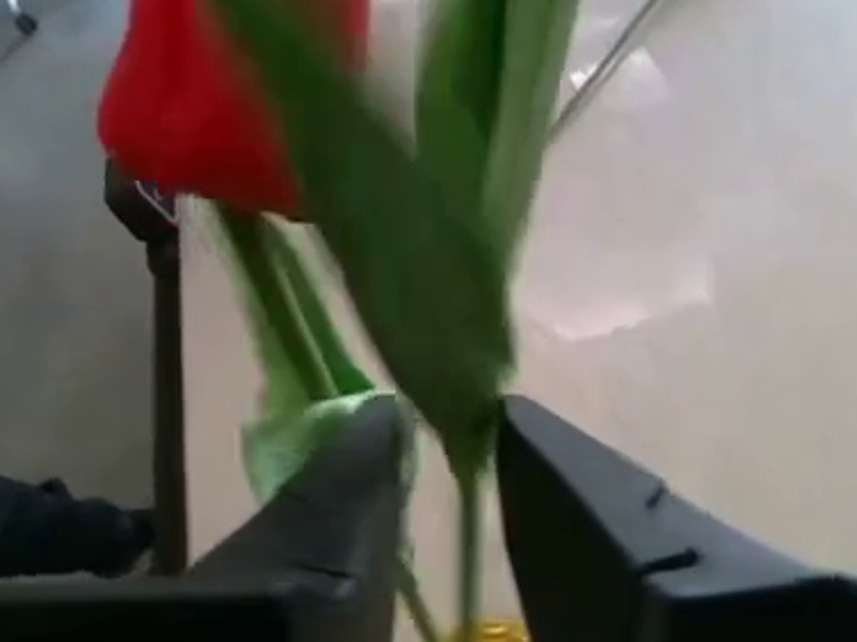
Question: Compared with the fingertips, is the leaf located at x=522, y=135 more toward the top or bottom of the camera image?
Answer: The leaf located at x=522, y=135 is nearer the top of the camera image than the fingertips.

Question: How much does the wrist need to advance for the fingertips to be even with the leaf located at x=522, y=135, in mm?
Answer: I'd say 6 mm.

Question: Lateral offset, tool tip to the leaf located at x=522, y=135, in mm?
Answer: Should be 7 mm to the right.

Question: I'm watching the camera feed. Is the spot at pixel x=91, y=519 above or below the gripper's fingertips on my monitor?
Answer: The spot at pixel x=91, y=519 appears below the gripper's fingertips in the frame.

